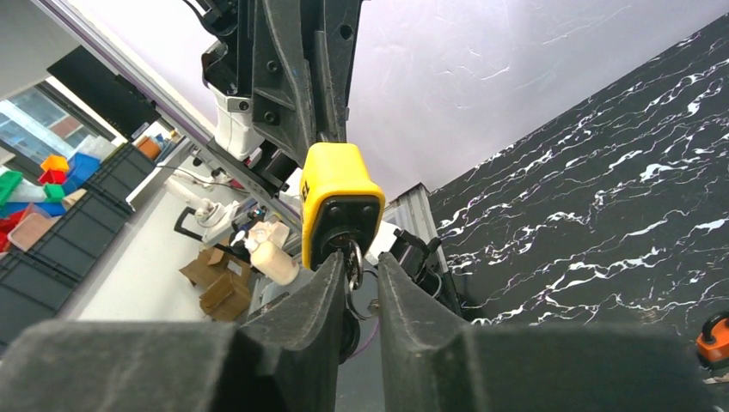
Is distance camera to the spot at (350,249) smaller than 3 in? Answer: No.
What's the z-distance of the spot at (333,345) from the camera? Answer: 4.4 in.
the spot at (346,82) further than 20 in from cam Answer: No.
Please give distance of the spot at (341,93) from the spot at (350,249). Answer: 3.4 in.
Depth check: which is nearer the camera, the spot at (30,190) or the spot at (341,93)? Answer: The spot at (341,93).
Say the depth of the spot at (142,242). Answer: 98.7 in.
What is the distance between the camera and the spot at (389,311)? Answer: 3.6 in.
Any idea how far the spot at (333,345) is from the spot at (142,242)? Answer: 111.5 in.
